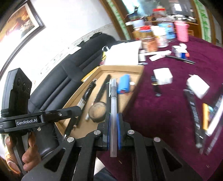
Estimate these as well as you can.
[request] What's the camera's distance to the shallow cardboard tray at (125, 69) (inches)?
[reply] 11.7 inches, roughly.
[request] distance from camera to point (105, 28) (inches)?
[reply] I'd say 53.7 inches.
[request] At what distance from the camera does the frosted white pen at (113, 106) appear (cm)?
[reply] Looks like 13.1 centimetres.
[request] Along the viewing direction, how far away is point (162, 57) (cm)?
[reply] Approximately 29.2 centimetres.
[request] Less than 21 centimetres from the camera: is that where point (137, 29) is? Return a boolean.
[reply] False
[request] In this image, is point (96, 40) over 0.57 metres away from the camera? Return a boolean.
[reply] True
